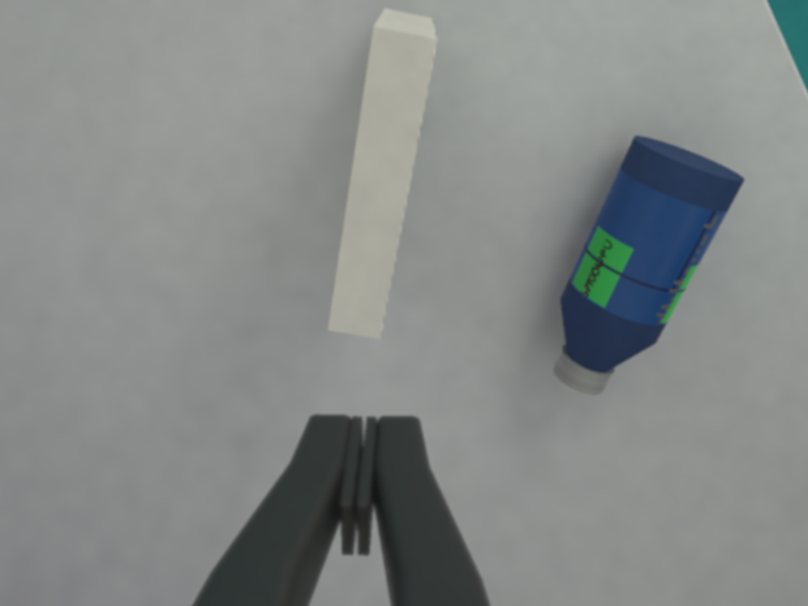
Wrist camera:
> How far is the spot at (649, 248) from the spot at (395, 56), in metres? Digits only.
0.150
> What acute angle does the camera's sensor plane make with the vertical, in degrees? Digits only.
64
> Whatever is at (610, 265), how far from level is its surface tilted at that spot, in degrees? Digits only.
46
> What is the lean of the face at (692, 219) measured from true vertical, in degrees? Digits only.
83
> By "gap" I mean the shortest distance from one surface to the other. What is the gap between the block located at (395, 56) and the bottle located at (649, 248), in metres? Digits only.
0.091
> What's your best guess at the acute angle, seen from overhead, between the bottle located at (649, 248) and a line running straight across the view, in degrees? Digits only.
73
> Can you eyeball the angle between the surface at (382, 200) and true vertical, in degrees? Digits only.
90
